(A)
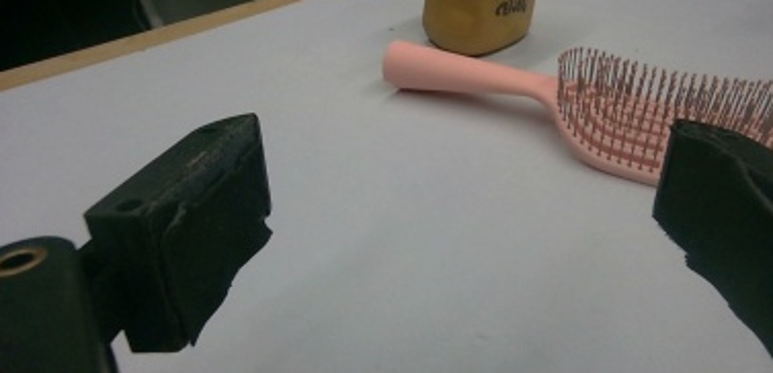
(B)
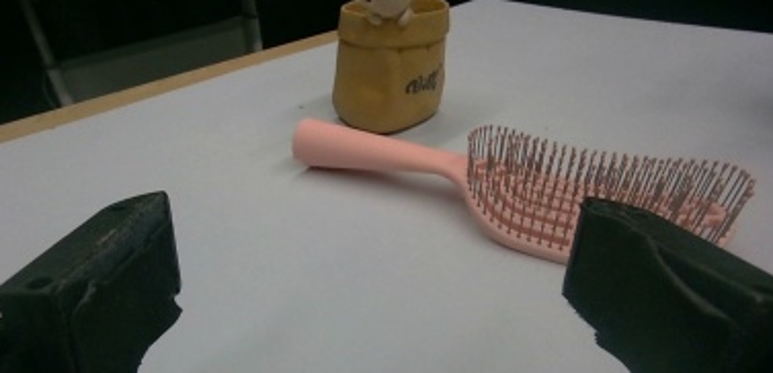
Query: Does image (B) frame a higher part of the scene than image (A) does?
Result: yes
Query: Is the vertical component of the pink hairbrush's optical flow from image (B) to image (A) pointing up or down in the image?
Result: up
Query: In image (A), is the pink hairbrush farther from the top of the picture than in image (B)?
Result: no
